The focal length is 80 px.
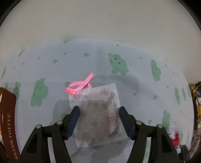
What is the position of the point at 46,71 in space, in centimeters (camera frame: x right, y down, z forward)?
(-12.2, -3.3, 14.8)

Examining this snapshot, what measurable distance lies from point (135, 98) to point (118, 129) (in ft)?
0.23

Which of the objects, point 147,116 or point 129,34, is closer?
point 147,116

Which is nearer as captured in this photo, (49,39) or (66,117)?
(66,117)

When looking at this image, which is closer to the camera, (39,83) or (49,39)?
(39,83)

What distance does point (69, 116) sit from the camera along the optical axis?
85 mm

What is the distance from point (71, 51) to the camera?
0.17 meters

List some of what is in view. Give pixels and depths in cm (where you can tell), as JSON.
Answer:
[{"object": "pink ribbon", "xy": [80, 85], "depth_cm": 13.7}, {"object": "white fabric sachet", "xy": [99, 113], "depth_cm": 11.6}, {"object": "cloud-print tablecloth", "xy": [125, 81], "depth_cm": 14.9}, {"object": "brown box lettered TOFFEE", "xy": [7, 125]}]

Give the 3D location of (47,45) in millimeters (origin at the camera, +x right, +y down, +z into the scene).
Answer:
(-169, -131, 184)

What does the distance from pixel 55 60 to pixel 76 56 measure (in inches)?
2.17

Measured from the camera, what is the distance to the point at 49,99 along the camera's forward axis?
0.410 ft

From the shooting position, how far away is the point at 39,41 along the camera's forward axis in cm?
16.8

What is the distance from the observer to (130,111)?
128mm

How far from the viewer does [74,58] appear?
0.16 meters

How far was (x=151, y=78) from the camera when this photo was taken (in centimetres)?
16.7

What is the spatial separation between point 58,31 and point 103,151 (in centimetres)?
29.6

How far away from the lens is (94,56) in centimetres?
16.2

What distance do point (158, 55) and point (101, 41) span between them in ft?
0.68
